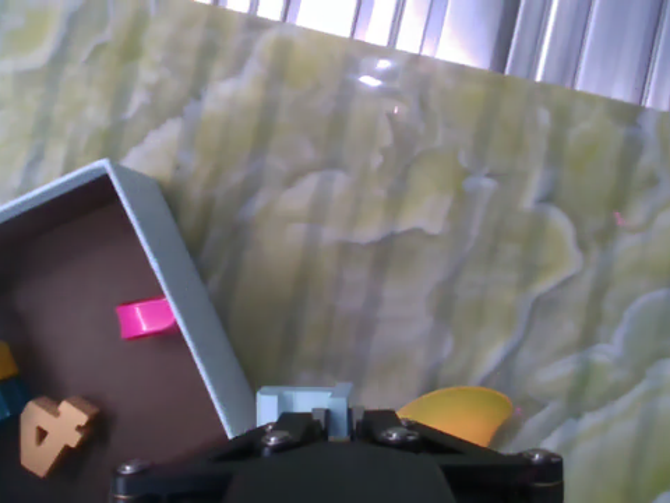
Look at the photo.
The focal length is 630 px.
Query: Camera distance of the surface at (x=306, y=63)?
Result: Somewhere near 351 millimetres.
Query: So is the surface at (x=337, y=76) further from the camera than 480 millimetres, would you say? Return a boolean.
Result: False
Query: Camera distance of the surface at (x=626, y=127)?
Result: About 347 millimetres.
Query: Please compute the straight-line distance between the surface at (x=306, y=63) and the surface at (x=412, y=246).
Result: 118 millimetres
Query: How far away does the surface at (x=667, y=242) sit from the point where this was shot?
Result: The depth is 346 millimetres.
Query: How far is the surface at (x=667, y=242) away from the surface at (x=183, y=125)?
Result: About 276 millimetres, straight-line.
Query: What's the 3D distance the surface at (x=626, y=127) to the surface at (x=337, y=76)?
Result: Close to 163 millimetres.
Query: distance camera the surface at (x=183, y=125)
Result: 352 millimetres, roughly.
